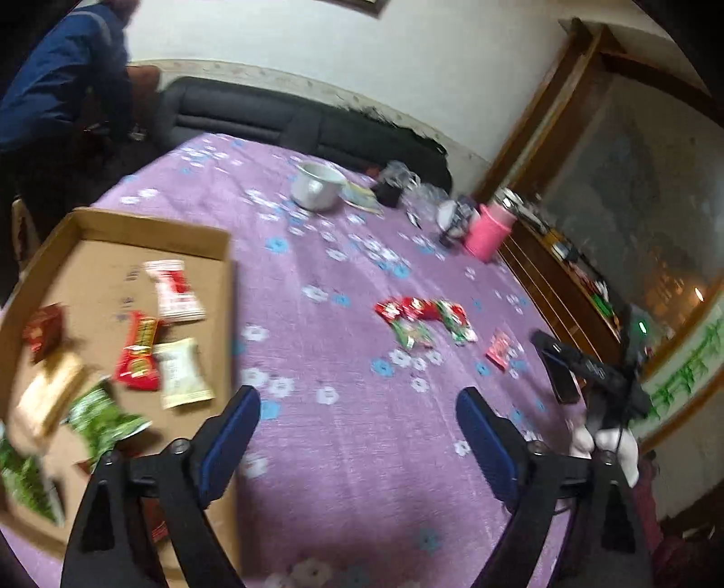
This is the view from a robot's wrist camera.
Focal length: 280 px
**How much distance separates the camera from the spot at (419,135)?
A. 114 inches
B. 217 inches
C. 60 inches
D. 31 inches**
C

**I wonder if the spot at (309,319) is further away from the camera than the spot at (392,525).
A. No
B. Yes**
B

**Estimate the camera's range to the spot at (517,106).
A. 221 inches
B. 52 inches
C. 108 inches
D. 453 inches**
B

